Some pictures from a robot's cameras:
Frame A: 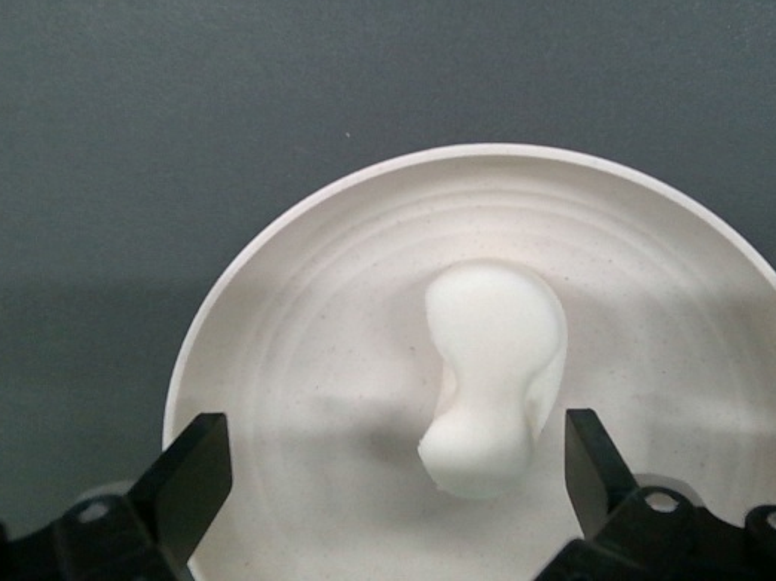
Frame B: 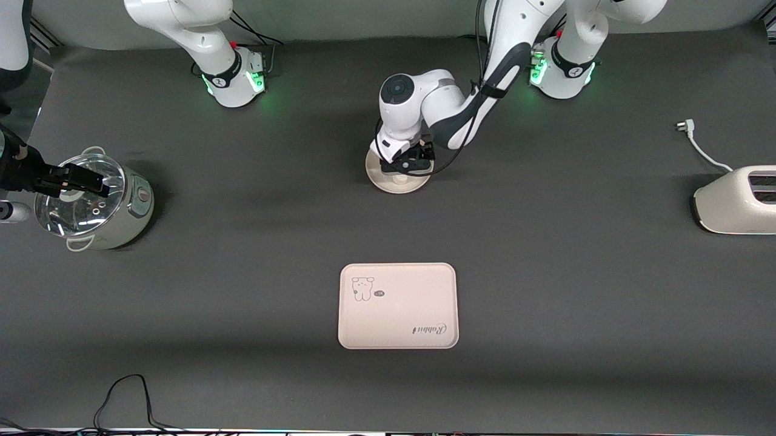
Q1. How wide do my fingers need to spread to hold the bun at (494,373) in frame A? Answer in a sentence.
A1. From the image, the width of the bun at (494,373) in frame A is estimated at 3.7 centimeters.

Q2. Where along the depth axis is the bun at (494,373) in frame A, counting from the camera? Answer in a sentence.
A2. The z-distance from the camera to the bun at (494,373) in frame A is 17.7 centimeters.

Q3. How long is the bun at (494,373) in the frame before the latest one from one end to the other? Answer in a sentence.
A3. Judging from the image, the bun at (494,373) in the frame before the latest one is about 7.5 centimeters long.

